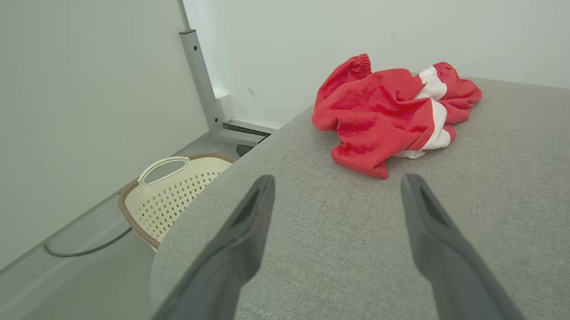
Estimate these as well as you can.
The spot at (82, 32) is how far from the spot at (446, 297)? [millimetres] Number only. 857
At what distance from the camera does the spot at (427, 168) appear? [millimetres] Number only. 285
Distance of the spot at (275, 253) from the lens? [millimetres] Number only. 255
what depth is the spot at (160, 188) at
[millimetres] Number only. 767
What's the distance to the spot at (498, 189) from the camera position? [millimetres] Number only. 245
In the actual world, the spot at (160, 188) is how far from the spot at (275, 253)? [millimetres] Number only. 581
